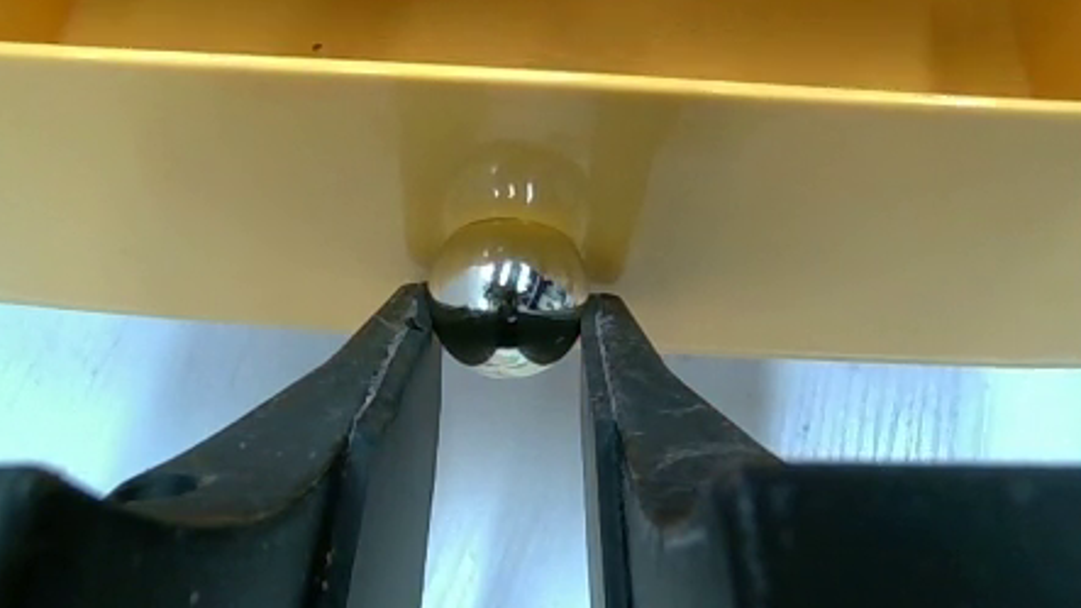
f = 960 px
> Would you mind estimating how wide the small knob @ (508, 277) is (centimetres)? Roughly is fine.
Approx. 2 centimetres.
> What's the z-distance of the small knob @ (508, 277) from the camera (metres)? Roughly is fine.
Approx. 0.13 metres.
